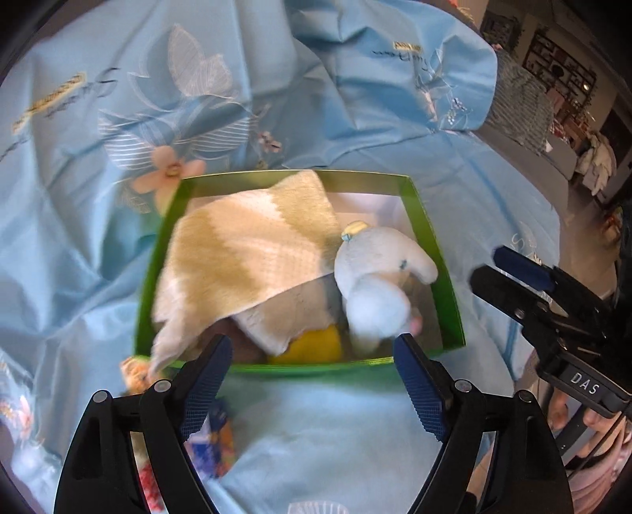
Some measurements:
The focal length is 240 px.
Question: camera to point (146, 221) distance pls
(in inches)
Answer: 8.5

Question: Using depth, how far is point (146, 221) from point (259, 223)? (in inches)
Answer: 5.2

Question: Tell me which of point (414, 369) and point (136, 376) sits nearer to the lens.
Answer: point (414, 369)

Question: does point (302, 371) exceed 9 inches in distance from the camera
Write 1 for yes and 0 for no.
Answer: 0

Question: depth from camera for point (208, 288)
(in inches)
Answer: 6.5

Question: I want to know how far point (208, 288) is from point (414, 369). (in inches)
Answer: 5.6

Question: Which is closer: point (369, 354), point (259, 223)?
Answer: point (369, 354)

Question: What's the length of the vector from point (302, 371) to point (369, 354)? (in inches)
Answer: 2.2

